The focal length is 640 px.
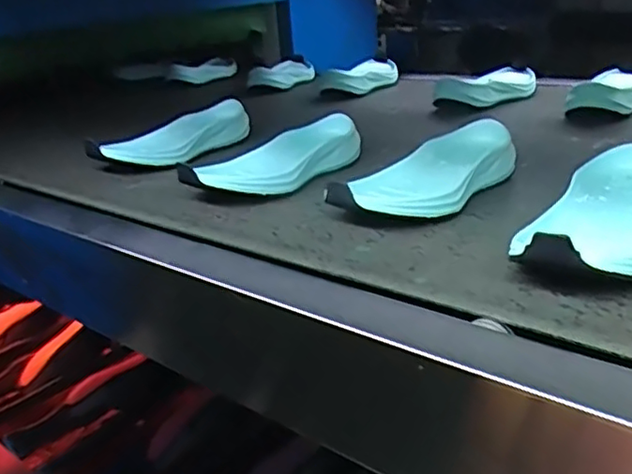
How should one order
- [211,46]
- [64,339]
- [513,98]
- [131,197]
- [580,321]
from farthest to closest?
[211,46], [64,339], [513,98], [131,197], [580,321]

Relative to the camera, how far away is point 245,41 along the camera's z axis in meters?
1.38

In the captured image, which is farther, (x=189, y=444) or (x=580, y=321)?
(x=189, y=444)

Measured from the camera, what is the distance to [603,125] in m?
0.75

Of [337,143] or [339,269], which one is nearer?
[339,269]

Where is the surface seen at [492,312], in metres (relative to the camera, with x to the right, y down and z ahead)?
(0.101, 0.043, 0.366)

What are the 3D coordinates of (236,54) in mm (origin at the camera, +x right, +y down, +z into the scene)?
(-174, -400, 1400)

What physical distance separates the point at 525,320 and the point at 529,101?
1.909 feet

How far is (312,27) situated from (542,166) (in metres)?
0.86

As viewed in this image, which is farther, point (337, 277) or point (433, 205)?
point (433, 205)

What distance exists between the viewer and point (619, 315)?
0.35 meters

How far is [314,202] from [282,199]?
0.111 ft

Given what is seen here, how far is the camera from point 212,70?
1.36 metres

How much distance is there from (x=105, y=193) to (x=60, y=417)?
63.2 centimetres

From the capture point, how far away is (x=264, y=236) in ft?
1.64

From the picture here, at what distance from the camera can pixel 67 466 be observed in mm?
1057

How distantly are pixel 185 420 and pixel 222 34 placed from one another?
805 mm

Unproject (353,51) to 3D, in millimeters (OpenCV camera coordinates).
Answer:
(86, -422, 1449)

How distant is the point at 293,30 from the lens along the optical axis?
1.32m

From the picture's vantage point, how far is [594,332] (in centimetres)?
33.6

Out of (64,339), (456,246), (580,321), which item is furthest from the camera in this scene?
(64,339)

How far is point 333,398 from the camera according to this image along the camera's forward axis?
0.65 m

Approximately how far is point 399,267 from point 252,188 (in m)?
0.20
